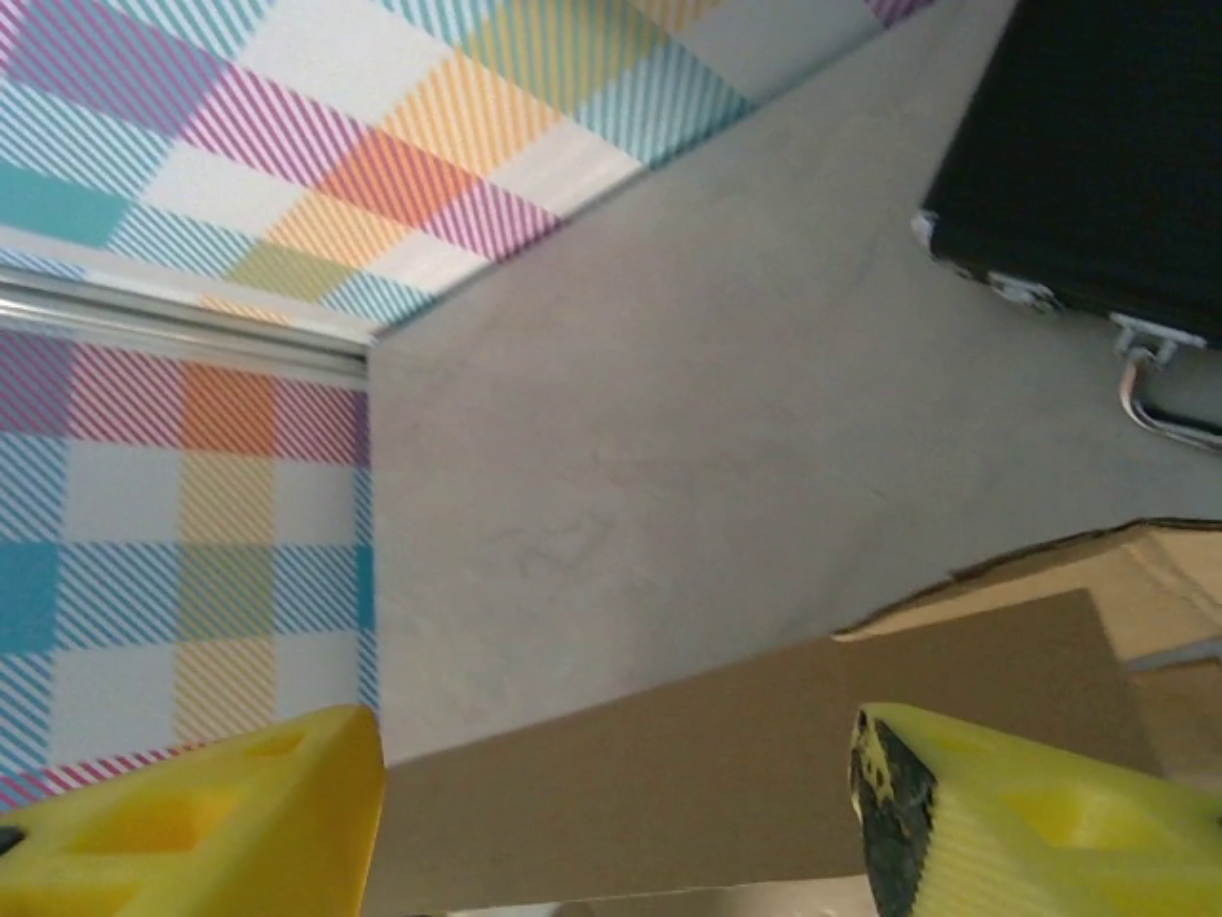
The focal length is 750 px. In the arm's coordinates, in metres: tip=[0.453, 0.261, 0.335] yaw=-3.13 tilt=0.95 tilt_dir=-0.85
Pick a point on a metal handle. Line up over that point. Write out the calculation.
Metal handle: pixel (1165, 392)
Where the gripper would land: (899, 689)
Gap right in the picture ~ 0.033 m
Gap up in the picture ~ 0.105 m
Picture right, in the arm's axes = (cos(yaw), sin(yaw)) = (cos(-3.13), sin(-3.13)) = (-1.000, -0.012)
Picture up, in the arm's axes = (-sin(yaw), cos(yaw)) = (0.012, -1.000)
Move = gap right * picture right + gap up * picture up = 0.033 * (-1.000, -0.012) + 0.105 * (0.012, -1.000) = (-0.032, -0.105) m
New position = tip + move = (0.453, 0.261) + (-0.032, -0.105) = (0.421, 0.156) m
Distance to move = sqrt((-0.032)**2 + (-0.105)**2) = 0.110 m
Lined up before the move (within 0.02 m)? 0.110 >= 0.02, so no
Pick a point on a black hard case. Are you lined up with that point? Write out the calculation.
Black hard case: pixel (1108, 153)
Where the gripper would land: (899, 689)
Gap right in the picture ~ 0.034 m
Gap up in the picture ~ 0.184 m
Picture right, in the arm's axes = (cos(yaw), sin(yaw)) = (cos(-3.13), sin(-3.13)) = (-1.000, -0.012)
Picture up, in the arm's axes = (-sin(yaw), cos(yaw)) = (0.012, -1.000)
Move = gap right * picture right + gap up * picture up = 0.034 * (-1.000, -0.012) + 0.184 * (0.012, -1.000) = (-0.032, -0.184) m
New position = tip + move = (0.453, 0.261) + (-0.032, -0.184) = (0.421, 0.077) m
Distance to move = sqrt((-0.032)**2 + (-0.184)**2) = 0.187 m
Lined up (within 0.02 m)? 0.187 >= 0.02, so no
